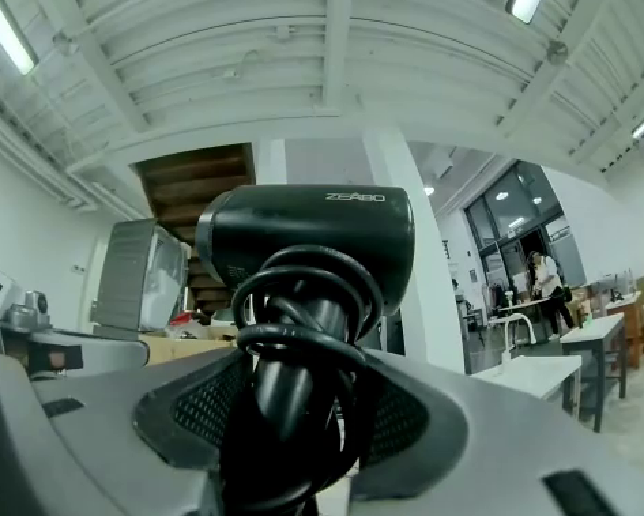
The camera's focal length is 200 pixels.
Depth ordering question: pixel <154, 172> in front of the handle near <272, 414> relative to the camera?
nope
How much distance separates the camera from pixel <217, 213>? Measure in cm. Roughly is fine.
11 cm
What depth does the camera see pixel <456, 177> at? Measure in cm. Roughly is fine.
565 cm
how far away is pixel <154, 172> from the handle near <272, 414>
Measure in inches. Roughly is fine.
93 in
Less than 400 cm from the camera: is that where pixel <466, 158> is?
nope
